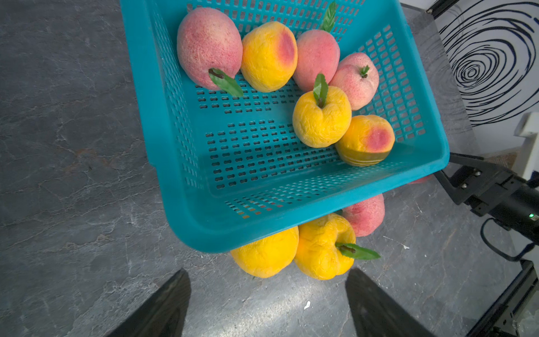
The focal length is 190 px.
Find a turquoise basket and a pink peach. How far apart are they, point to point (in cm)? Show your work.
Turquoise basket: pixel (246, 183), depth ~ 24.7 cm
Pink peach: pixel (210, 47), depth ~ 18.9 cm
Gap in the image plane ~ 13.4 cm
Depth gap = 24.7 - 18.9 = 5.8 cm
Total distance = sqrt(gap in the image plane**2 + depth gap**2) = sqrt(13.4**2 + 5.8**2) = 14.6 cm
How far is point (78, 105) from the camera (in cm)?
19.7
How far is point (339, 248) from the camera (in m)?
0.213
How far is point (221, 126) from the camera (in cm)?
24.8
